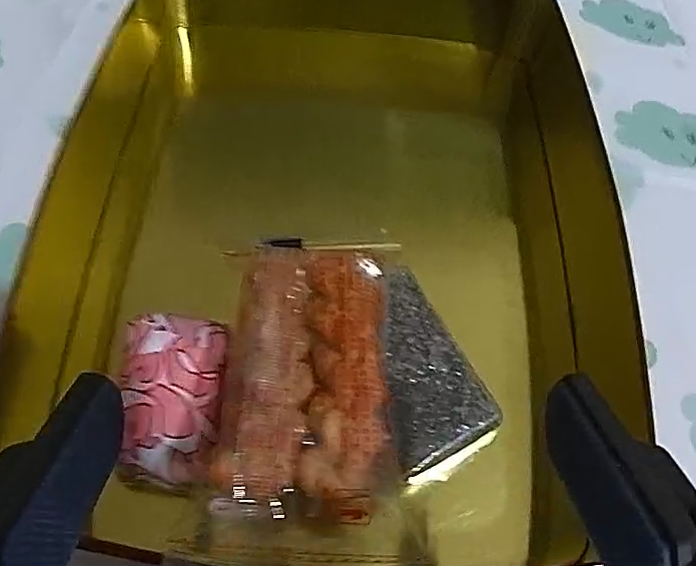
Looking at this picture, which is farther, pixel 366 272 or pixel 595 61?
pixel 595 61

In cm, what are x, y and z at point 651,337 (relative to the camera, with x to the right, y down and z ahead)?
(11.7, 2.3, 21.8)

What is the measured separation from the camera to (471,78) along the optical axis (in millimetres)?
275

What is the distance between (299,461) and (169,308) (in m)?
0.10

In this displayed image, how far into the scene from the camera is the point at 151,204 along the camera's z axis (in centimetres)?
22.9

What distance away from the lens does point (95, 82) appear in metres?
0.19

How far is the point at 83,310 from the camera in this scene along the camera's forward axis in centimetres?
20.3

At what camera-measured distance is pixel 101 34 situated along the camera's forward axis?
0.27 metres

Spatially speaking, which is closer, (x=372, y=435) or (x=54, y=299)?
(x=372, y=435)

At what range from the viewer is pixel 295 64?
0.27 meters

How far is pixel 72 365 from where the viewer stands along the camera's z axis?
7.63 inches

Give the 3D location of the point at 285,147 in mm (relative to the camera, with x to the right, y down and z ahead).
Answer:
(-25, -55, 247)

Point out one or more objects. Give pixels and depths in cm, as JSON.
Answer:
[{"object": "gold tin box", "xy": [579, 137], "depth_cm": 21.2}, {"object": "orange cracker pack", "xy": [308, 378], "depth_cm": 14.7}, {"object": "pink snack", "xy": [173, 388], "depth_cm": 16.8}, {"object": "silver packet", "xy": [434, 378], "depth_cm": 17.5}]

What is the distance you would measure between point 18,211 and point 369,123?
15.1cm

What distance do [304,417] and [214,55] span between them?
0.628 ft

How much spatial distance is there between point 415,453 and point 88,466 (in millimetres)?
95

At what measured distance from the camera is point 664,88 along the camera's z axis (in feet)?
0.94
